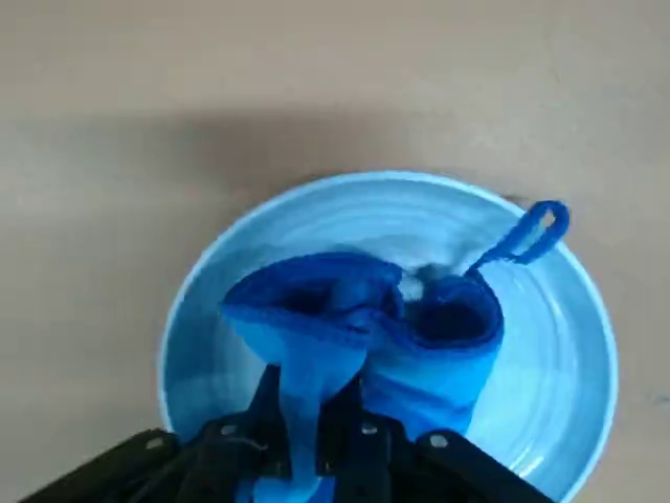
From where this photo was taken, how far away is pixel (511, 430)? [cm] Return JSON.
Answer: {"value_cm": 19.7}
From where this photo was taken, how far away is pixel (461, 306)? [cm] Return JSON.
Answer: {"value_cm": 17.0}
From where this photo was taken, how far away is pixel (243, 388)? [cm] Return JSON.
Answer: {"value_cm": 20.0}
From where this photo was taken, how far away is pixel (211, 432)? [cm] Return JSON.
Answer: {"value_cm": 10.1}
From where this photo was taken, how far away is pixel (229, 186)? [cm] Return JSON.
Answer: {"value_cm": 18.3}
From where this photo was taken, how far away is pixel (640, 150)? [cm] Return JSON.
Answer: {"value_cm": 17.3}
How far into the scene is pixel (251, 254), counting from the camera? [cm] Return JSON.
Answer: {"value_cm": 17.6}
